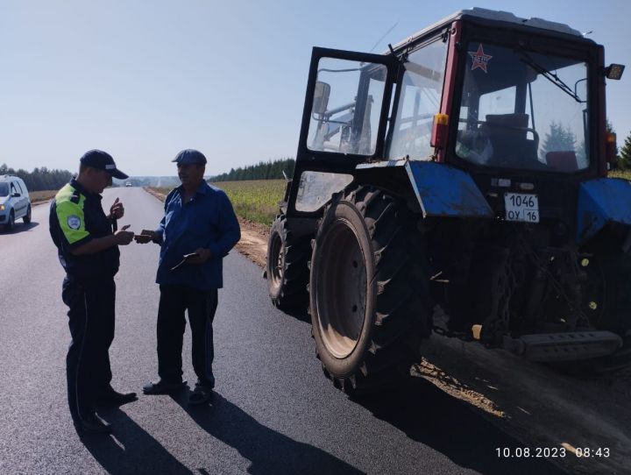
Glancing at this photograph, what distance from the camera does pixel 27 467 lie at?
283cm

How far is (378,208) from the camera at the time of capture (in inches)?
137

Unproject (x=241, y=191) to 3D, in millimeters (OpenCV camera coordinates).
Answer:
(-6271, -3896, 44969)

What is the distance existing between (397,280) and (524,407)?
54.5 inches

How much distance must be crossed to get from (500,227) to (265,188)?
42522mm

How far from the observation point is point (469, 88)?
12.3ft

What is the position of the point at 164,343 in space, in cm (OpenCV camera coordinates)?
(-110, 77, 386)

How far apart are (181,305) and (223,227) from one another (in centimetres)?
65

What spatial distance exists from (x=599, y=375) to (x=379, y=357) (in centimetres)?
191

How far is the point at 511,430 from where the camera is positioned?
332cm

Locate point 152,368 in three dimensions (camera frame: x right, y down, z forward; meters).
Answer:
(-1.33, 1.07, 4.33)

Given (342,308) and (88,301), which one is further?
(342,308)

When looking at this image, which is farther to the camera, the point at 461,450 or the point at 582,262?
the point at 582,262

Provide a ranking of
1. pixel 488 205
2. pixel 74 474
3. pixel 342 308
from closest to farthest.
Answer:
pixel 74 474, pixel 488 205, pixel 342 308

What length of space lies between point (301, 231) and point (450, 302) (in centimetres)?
227

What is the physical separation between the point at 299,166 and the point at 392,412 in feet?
8.32

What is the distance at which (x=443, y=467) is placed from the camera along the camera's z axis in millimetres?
2889

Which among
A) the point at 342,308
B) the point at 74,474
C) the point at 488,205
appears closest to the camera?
the point at 74,474

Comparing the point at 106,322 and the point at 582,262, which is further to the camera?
the point at 582,262

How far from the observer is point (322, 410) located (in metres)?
3.58

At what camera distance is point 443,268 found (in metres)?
3.89

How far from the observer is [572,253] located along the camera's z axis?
364 cm

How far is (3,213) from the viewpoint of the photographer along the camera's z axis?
1503cm
